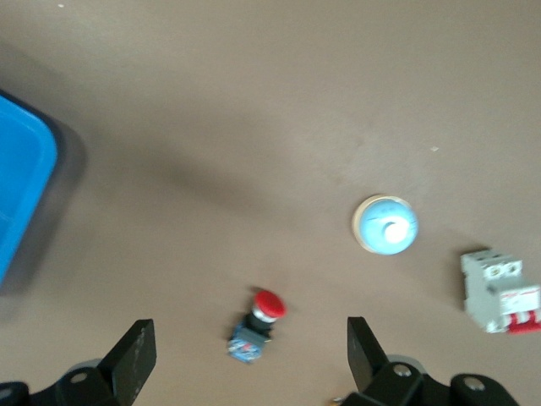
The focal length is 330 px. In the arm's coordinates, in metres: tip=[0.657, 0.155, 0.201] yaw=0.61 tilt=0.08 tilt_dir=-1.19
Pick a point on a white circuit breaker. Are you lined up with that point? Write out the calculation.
White circuit breaker: at (502, 300)
Where the gripper would land: (264, 223)
Offset right in the picture ≈ 0.232 m
Offset up in the picture ≈ -0.066 m
Picture right, in the arm's axes = (cos(yaw), sin(yaw)) = (cos(0.61), sin(0.61)) = (0.820, 0.573)
Picture up, in the arm's axes = (-sin(yaw), cos(yaw)) = (-0.573, 0.820)
Move = offset right × picture right + offset up × picture up = 0.232 × (0.820, 0.573) + (-0.066) × (-0.573, 0.820) = (0.228, 0.079) m
New position = tip + move = (0.657, 0.155) + (0.228, 0.079) = (0.885, 0.234) m
Length of the move = √(0.228² + 0.079²) = 0.241 m
Lined up (within 0.02 m)? 0.241 ≥ 0.02, so no
